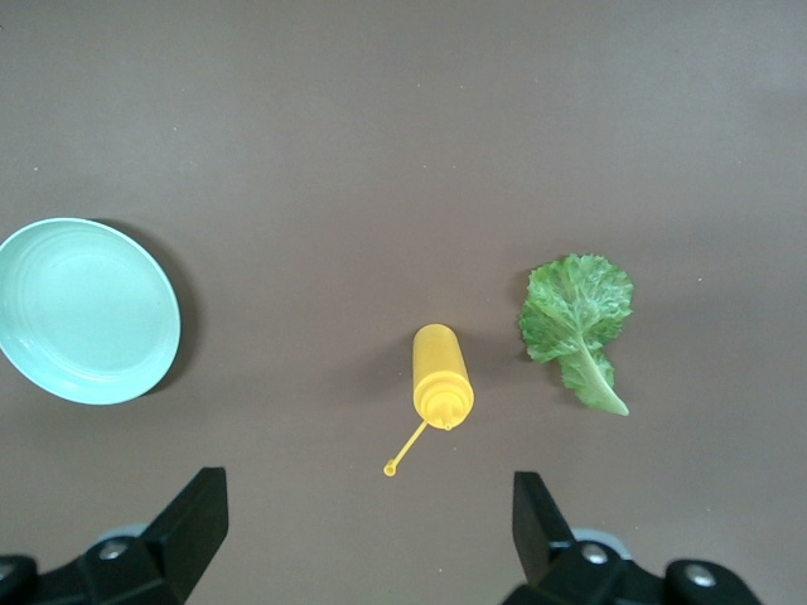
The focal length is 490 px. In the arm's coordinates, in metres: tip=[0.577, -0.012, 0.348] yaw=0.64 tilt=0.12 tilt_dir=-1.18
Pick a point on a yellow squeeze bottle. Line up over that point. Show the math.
Yellow squeeze bottle: pixel (441, 372)
Going straight down, the gripper lands at: (402, 284)
Error right in the picture ≈ 0.035 m
Error up in the picture ≈ -0.046 m
Picture right, in the arm's axes = (cos(yaw), sin(yaw)) = (cos(0.64), sin(0.64)) = (0.802, 0.597)
Picture up, in the arm's axes = (-sin(yaw), cos(yaw)) = (-0.597, 0.802)
Move = error right * picture right + error up * picture up = 0.035 * (0.802, 0.597) + (-0.046) * (-0.597, 0.802) = (0.056, -0.016) m
Goal = tip + move = (0.577, -0.012) + (0.056, -0.016) = (0.633, -0.028) m
Length of the move = sqrt(0.056^2 + (-0.016)^2) = 0.058 m
Lined up before the move (within 0.02 m)? 0.058 >= 0.02, so no
